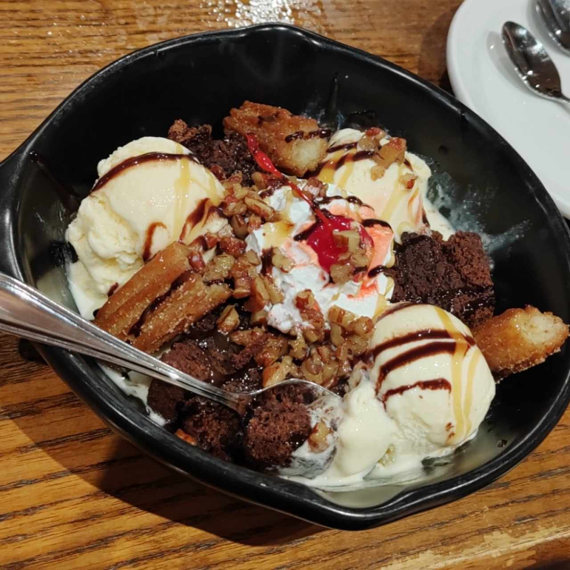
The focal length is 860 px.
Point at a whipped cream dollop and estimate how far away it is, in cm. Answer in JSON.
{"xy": [311, 262], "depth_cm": 37.4}
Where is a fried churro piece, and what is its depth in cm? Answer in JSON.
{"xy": [160, 300], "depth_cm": 35.8}
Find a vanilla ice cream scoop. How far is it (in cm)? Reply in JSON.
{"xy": [409, 396], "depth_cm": 35.1}
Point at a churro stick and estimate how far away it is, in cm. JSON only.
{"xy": [281, 135], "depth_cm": 40.5}
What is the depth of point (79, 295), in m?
0.378
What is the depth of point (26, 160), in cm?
34.5
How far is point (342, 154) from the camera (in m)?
0.410
